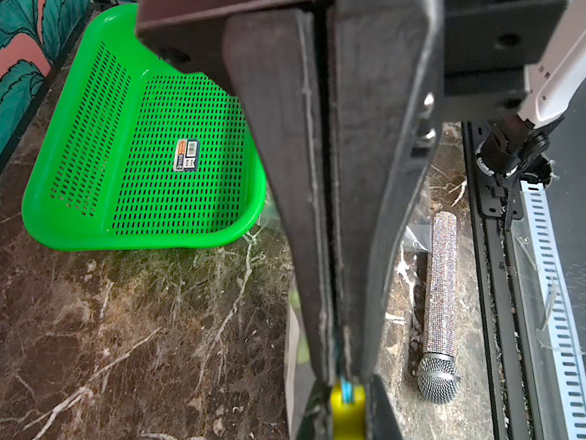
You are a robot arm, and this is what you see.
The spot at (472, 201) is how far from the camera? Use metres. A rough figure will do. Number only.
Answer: 0.51
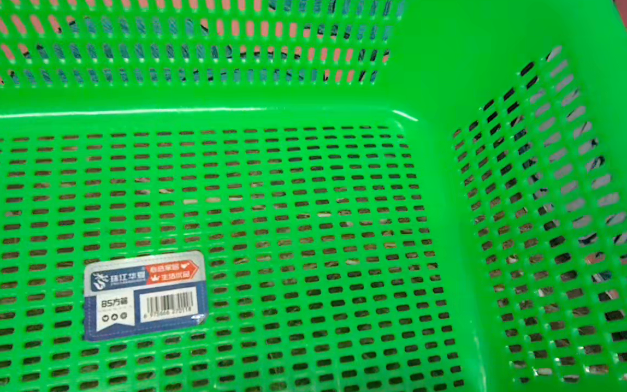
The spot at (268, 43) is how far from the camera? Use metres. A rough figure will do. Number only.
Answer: 0.23
